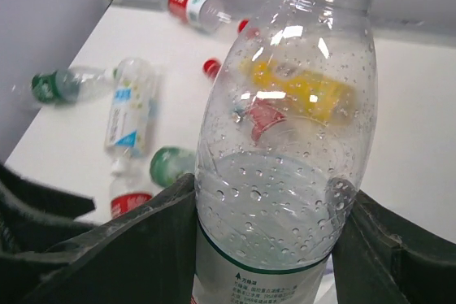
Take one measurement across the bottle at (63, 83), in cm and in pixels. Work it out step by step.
True span ≈ 6.4 cm
Edges: (60, 69), (67, 103)
Span in the image = sqrt((67 - 60)^2 + (103 - 69)^2) = 35 px
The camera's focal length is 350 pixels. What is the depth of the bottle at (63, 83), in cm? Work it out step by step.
Distance = focal length * true span / span in the image = 350 * 6.4 / 35 = 64.0 cm
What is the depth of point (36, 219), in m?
0.28
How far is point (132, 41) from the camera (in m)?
0.73
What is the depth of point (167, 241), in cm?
9.5
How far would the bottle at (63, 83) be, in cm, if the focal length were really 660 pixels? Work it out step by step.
Distance = focal length * true span / span in the image = 660 * 6.4 / 35 = 120.7 cm
